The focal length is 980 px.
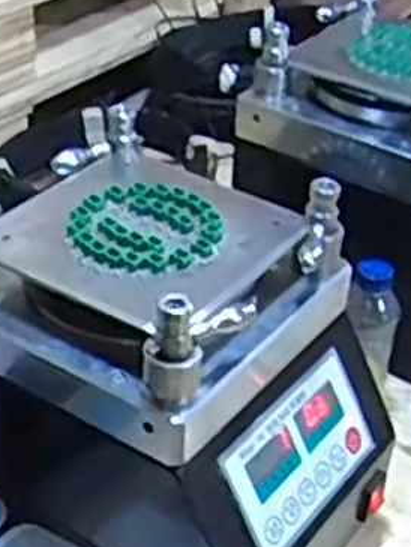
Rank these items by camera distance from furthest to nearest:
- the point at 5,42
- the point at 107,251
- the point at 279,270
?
1. the point at 5,42
2. the point at 279,270
3. the point at 107,251

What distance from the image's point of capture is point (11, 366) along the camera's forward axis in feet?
2.116

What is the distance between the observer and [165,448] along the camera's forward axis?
586 millimetres

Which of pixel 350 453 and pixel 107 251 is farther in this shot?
pixel 350 453

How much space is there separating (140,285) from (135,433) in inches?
3.64

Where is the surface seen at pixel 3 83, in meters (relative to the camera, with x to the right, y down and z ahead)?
(-0.256, -0.239, 1.279)

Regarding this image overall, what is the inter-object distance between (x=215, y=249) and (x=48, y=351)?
0.128 m

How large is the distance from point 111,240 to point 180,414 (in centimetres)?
13.2

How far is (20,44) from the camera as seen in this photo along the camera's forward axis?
1.264m

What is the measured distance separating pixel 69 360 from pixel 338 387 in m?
0.213

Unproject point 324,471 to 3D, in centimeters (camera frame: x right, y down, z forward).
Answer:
(8.6, 14.3, 69.8)

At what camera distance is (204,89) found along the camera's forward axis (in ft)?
4.449

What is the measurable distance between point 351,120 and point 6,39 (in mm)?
526

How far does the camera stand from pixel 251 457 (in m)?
0.639

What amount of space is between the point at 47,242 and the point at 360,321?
34.2 centimetres

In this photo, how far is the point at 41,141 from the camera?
4.370 ft

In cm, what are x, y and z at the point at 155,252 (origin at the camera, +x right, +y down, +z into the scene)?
(-3.2, -1.3, 63.9)

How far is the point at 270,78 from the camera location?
932mm

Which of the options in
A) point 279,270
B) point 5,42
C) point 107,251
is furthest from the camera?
point 5,42

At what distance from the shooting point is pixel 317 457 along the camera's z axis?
0.697 metres

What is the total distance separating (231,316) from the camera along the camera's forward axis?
598 millimetres

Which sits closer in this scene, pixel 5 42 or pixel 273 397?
pixel 273 397
